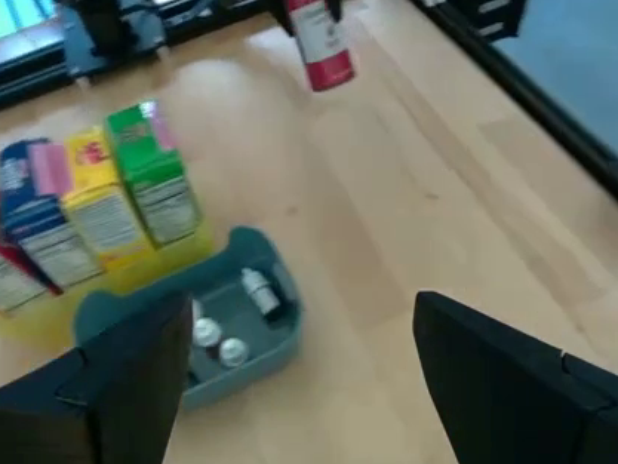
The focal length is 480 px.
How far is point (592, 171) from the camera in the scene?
1.408ft

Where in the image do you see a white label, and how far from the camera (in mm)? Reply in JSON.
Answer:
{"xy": [320, 37], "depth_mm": 328}

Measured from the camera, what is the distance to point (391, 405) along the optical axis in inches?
13.24

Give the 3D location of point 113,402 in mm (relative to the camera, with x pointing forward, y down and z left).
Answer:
(62, 23, 26)

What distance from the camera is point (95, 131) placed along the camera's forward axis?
1.079ft

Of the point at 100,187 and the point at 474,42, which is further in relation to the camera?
the point at 474,42

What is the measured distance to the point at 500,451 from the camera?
0.258 feet

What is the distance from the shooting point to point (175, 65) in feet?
1.87

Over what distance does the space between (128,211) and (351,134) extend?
0.24 metres

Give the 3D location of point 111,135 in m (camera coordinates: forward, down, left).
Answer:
(0.327, -0.069, 0.140)

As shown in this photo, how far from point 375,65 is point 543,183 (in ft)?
0.70

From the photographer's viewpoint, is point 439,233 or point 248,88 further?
point 248,88

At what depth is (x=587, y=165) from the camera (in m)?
0.43

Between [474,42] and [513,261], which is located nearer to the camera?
[513,261]

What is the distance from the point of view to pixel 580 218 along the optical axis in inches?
15.89

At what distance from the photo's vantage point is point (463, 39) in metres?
0.54

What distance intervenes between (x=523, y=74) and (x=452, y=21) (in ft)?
0.37

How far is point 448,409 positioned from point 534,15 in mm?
2106
